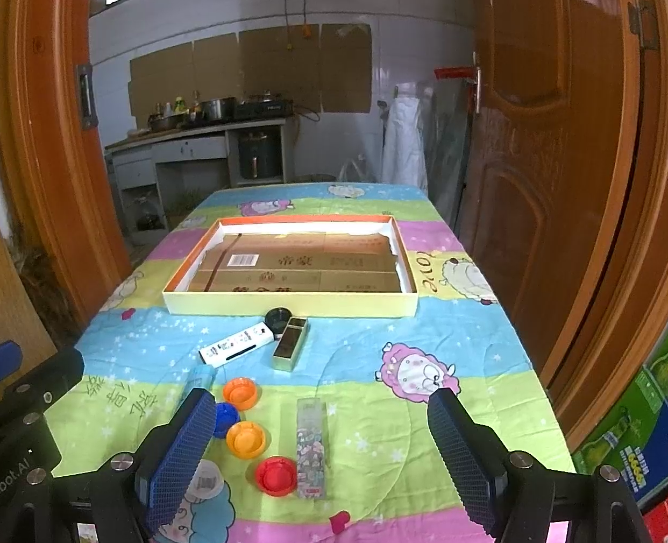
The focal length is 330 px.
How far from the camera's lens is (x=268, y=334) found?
1.080 ft

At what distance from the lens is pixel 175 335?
0.34 meters

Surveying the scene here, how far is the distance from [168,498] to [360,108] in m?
2.34

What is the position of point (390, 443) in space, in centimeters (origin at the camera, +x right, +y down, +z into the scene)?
(4.5, 13.2, 23.1)

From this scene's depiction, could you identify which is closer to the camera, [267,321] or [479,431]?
[479,431]

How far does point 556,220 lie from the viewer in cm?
59.7

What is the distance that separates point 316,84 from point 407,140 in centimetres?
93.4

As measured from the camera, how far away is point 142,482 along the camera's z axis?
0.06m

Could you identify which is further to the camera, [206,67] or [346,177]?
[206,67]

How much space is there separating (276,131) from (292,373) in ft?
5.79

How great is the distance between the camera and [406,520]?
17.5 cm

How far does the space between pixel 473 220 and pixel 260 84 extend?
169.8 cm

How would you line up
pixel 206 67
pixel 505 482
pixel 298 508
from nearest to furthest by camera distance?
1. pixel 505 482
2. pixel 298 508
3. pixel 206 67

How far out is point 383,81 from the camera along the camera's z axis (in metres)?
1.98

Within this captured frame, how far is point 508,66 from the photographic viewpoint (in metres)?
0.73

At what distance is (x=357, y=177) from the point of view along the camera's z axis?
1543 mm

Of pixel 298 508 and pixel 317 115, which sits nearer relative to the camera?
pixel 298 508

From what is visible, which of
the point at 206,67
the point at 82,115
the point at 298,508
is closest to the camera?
the point at 298,508

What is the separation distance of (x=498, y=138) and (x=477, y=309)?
0.77m

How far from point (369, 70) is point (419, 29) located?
0.48m

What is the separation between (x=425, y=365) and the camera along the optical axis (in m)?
0.30

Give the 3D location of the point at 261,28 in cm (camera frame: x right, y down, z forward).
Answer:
(-46.6, -166.8, 177.7)

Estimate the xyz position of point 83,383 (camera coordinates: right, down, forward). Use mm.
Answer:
(-268, 113, 266)
